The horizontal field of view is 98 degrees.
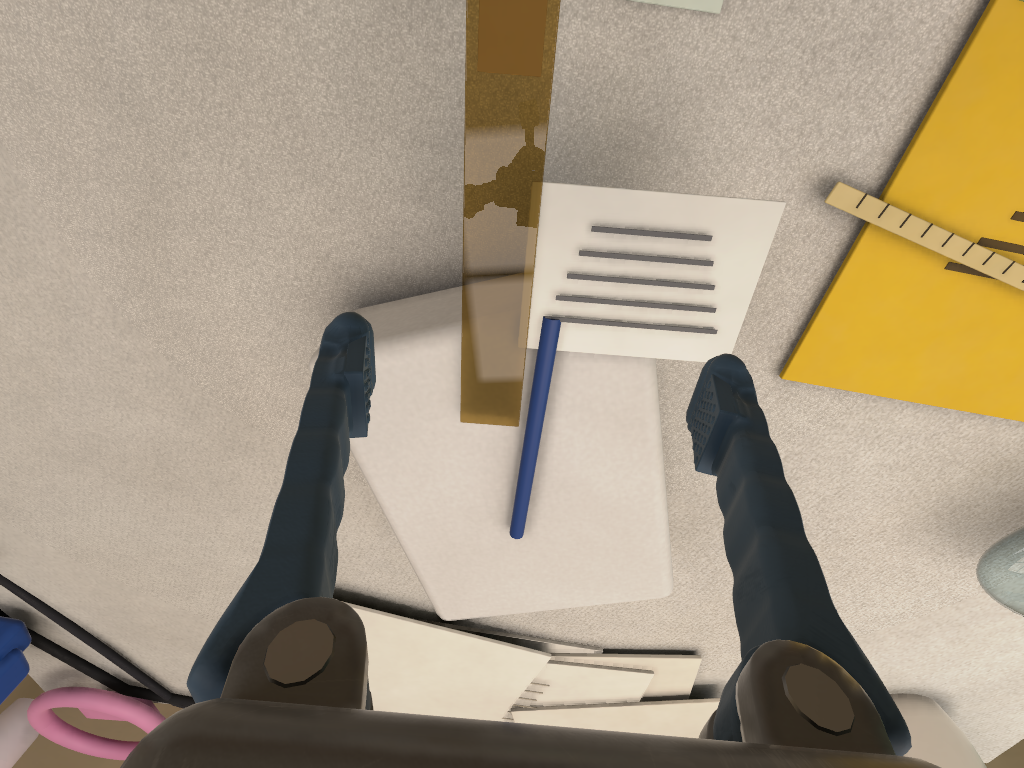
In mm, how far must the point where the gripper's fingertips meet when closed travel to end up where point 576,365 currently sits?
223

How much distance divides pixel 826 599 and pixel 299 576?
0.319 feet

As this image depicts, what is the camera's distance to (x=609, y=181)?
0.445 metres

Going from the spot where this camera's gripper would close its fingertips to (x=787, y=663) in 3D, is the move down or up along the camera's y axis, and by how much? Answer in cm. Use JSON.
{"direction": "down", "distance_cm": 5.0}

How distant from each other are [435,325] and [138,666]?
1.145m

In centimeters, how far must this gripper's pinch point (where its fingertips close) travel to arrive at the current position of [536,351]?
21.4

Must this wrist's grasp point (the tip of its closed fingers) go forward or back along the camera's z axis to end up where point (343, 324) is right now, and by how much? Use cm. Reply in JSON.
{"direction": "back", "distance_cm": 2.1}

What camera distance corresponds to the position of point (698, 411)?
166mm

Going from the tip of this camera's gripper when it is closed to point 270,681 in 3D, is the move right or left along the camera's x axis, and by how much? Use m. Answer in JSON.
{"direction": "left", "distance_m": 0.042}

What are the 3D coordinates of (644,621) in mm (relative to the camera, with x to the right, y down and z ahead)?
(244, 438, 819)

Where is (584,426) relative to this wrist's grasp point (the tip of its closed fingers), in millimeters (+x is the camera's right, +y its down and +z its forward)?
(60, 47, 251)

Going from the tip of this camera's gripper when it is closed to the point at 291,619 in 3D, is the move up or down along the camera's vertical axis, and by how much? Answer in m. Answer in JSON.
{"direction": "down", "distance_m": 0.042}

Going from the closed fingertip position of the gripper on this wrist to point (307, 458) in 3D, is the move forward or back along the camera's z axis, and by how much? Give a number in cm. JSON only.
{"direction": "back", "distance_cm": 7.4}

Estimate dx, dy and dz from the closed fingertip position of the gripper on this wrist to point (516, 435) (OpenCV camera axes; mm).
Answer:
(-5, 57, 260)

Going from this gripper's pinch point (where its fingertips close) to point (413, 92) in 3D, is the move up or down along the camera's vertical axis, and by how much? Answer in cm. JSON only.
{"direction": "up", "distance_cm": 26.4}

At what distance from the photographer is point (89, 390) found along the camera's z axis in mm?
596

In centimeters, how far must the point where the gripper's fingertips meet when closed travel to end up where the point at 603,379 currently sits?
23.6

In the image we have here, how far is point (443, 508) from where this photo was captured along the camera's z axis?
49.1 centimetres

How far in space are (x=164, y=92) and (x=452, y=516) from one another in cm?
50.3

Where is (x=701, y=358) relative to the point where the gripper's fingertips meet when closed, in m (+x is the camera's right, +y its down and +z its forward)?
(0.151, -0.015, 0.200)
